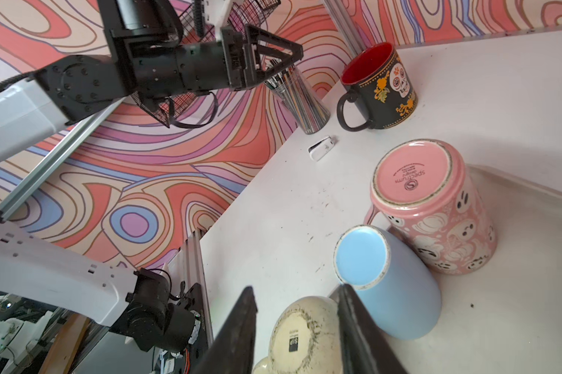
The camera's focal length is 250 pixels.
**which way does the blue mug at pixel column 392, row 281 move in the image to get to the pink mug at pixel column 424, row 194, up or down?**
Up.

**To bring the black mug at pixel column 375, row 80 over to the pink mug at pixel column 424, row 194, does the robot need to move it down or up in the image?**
Down.

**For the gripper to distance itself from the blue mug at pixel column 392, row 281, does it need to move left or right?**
Left.

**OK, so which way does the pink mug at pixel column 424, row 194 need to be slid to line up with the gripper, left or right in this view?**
Left.

